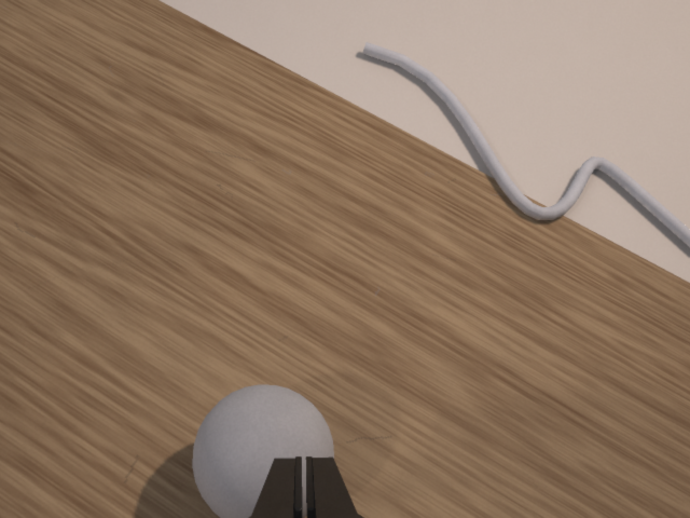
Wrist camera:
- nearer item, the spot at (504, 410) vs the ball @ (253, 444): ball @ (253, 444)
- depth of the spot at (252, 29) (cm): 36.9
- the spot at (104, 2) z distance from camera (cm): 35.2
